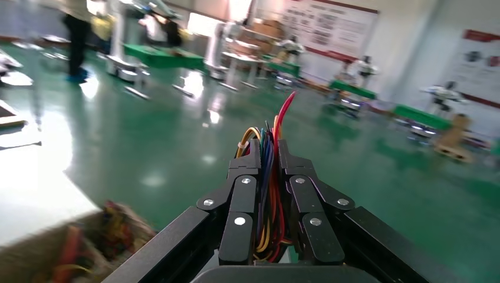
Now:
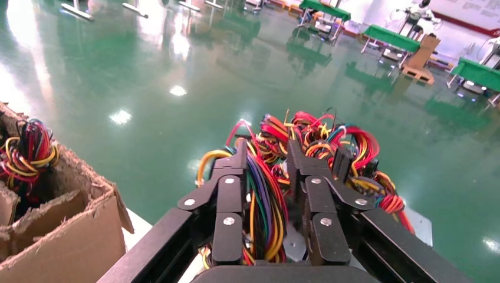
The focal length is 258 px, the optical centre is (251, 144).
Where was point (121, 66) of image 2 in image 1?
[167, 139]
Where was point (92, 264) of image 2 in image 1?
out of view
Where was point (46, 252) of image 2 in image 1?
out of view
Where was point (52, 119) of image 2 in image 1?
[105, 186]
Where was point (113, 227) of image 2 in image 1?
out of view
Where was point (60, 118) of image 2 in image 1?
[112, 186]
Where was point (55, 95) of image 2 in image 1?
[110, 164]
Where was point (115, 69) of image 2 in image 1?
[162, 141]
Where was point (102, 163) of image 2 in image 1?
hidden
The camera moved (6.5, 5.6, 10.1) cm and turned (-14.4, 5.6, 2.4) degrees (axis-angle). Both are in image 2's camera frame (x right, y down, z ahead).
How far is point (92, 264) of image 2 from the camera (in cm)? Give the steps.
Match in image 1: out of view, so can't triangulate
Estimated depth: about 28.8 cm
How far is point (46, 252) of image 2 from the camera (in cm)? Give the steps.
Match in image 1: out of view, so can't triangulate
Estimated depth: about 22.9 cm
